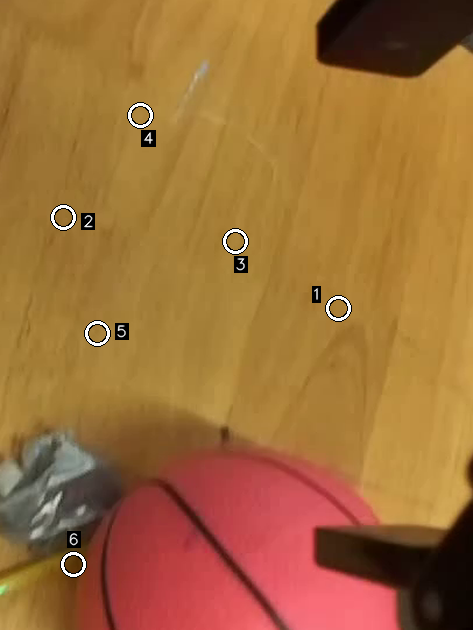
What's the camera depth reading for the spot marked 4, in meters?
about 0.370 metres
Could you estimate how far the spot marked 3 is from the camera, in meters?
about 0.383 metres
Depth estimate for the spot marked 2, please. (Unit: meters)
about 0.349 metres
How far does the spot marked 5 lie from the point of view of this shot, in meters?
about 0.348 metres
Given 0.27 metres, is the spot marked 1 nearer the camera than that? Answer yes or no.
no
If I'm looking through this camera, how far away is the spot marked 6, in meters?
about 0.330 metres
